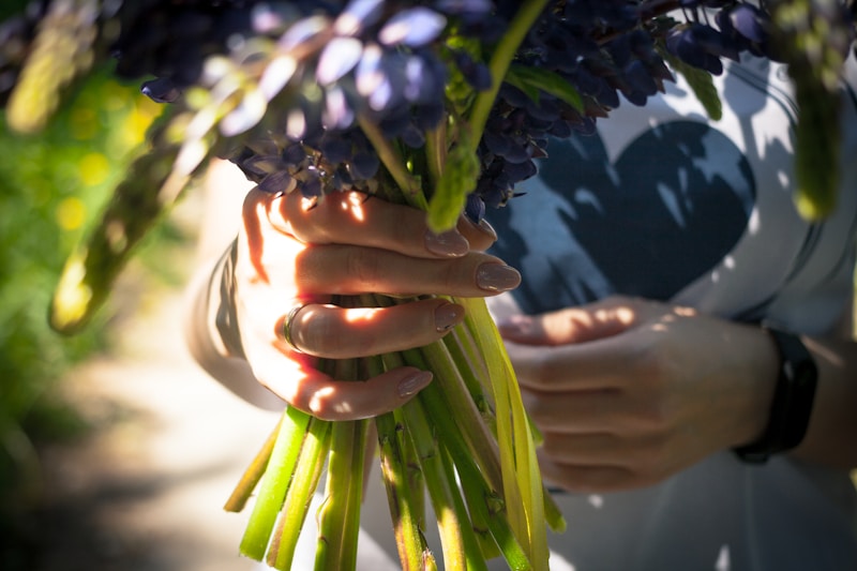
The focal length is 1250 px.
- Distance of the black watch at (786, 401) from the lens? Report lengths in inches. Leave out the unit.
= 19.3
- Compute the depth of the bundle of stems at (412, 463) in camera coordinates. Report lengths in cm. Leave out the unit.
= 36.6
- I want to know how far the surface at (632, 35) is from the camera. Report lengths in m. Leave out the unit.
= 0.322
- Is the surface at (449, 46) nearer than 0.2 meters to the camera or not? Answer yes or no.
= no
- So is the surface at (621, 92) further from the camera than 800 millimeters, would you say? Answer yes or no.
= no
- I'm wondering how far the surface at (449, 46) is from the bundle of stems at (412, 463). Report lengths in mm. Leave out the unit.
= 129
